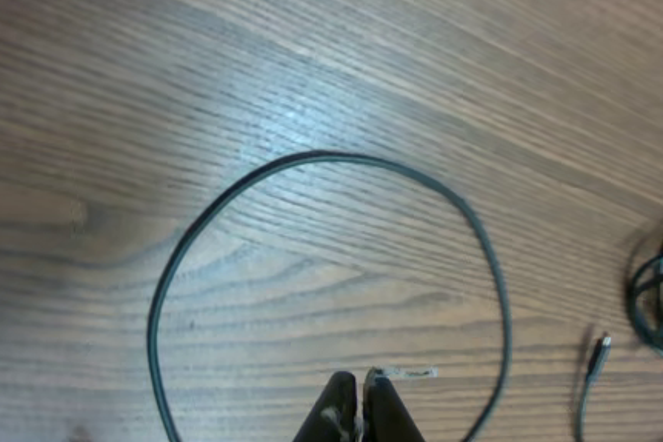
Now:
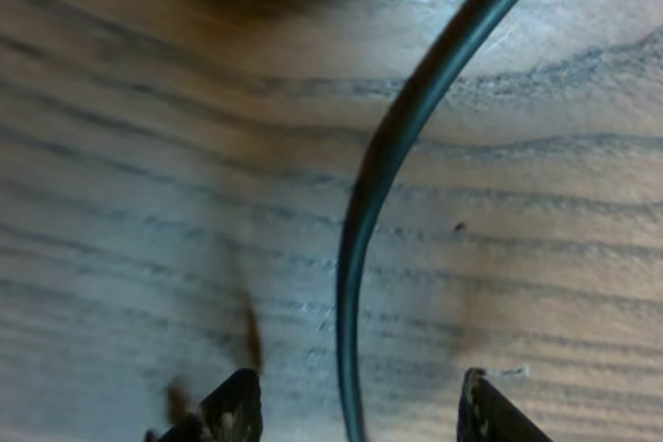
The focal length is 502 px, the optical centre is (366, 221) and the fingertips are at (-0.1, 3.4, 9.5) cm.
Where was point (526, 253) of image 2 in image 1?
[222, 330]
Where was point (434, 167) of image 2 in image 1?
[175, 304]
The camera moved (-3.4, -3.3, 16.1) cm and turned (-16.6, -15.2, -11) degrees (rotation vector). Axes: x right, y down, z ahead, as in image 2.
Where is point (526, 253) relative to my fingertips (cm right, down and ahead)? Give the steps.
Same point in image 1: (222, 330)
Lens distortion: small
With the camera's turn undone = (222, 330) rotated by (16.6, 15.2, 11) degrees = (357, 166)
Parallax in x = 357 - 526 = -169 px
Pixels from centre = 357 - 366 = -9 px
Depth = (focal length × move right - pixels from centre × move ahead) / parallax = (502 × (-3.4) - (-9) × 16.1) / (-169) = (-1706.8 - (-144.9)) / (-169) = -1561.9 / (-169) = 9.2 cm
Right of the camera = (x - centre x) × depth / focal length = (526 - 366) × 9.2 / 502 = 2.9 cm
Down from the camera = (y - centre y) × depth / focal length = (253 - 221) × 9.2 / 502 = 0.6 cm
From the fingertips = (right, down, depth) - fingertips = (2.9, 0.6, 9.2) - (-0.1, 3.4, 9.5) = (3.0, -2.8, -0.3) cm
Between the fingers? no
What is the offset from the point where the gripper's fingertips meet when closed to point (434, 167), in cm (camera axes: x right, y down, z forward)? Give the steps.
Same point in image 1: (175, 304)
Lens distortion: small
With the camera's turn undone = (175, 304) rotated by (16.6, 15.2, 11) degrees = (318, 133)
Parallax in x = 318 - 434 = -116 px
Pixels from centre = 318 - 366 = -48 px
Depth = (focal length × move right - pixels from centre × move ahead) / parallax = (502 × (-3.4) - (-48) × 16.1) / (-116) = (-1706.8 - (-772.8)) / (-116) = -934 / (-116) = 8.1 cm
Right of the camera = (x - centre x) × depth / focal length = (434 - 366) × 8.1 / 502 = 1.1 cm
Down from the camera = (y - centre y) × depth / focal length = (167 - 221) × 8.1 / 502 = -0.9 cm
From the fingertips = (right, down, depth) - fingertips = (1.1, -0.9, 8.1) - (-0.1, 3.4, 9.5) = (1.2, -4.3, -1.4) cm
Between the fingers? no
